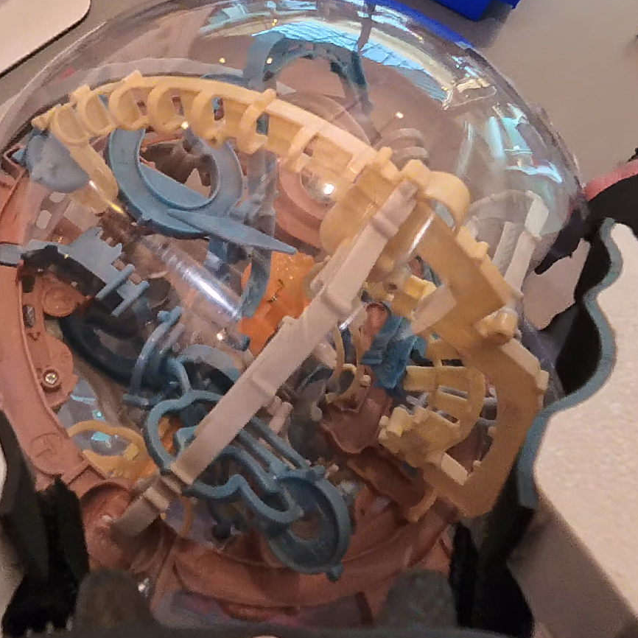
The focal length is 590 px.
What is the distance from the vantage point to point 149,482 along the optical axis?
0.126m

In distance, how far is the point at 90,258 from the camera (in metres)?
0.129

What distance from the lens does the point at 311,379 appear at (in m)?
0.132

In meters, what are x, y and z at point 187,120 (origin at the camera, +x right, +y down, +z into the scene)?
(-0.032, -0.047, 0.134)

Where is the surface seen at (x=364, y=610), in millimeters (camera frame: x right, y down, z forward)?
(9, 63, 139)

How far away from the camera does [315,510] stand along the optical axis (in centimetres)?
13.0

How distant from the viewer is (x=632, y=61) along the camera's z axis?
450 mm

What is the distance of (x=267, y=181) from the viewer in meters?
0.133

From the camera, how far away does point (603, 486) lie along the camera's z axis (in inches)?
2.91

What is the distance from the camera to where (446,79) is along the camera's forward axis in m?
0.155

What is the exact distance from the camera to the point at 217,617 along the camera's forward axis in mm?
133
